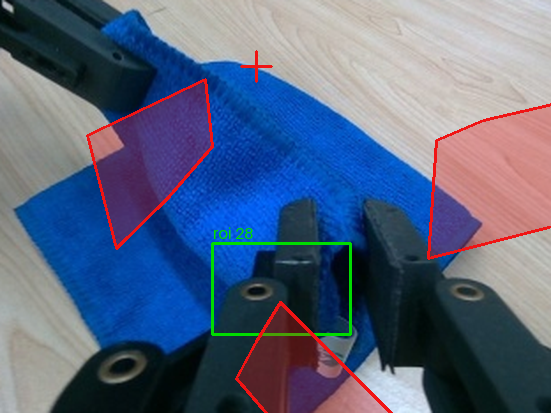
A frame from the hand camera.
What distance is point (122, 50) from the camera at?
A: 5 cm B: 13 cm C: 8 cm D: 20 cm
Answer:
B
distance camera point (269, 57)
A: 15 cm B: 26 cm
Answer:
B
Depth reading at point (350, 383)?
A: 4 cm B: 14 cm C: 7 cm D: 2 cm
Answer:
B
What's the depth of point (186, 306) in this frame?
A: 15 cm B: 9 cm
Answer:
A
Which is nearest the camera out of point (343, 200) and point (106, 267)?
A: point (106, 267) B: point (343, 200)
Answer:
B
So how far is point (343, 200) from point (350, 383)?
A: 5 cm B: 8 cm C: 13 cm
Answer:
B
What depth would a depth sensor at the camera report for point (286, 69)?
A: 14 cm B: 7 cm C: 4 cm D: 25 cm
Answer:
D
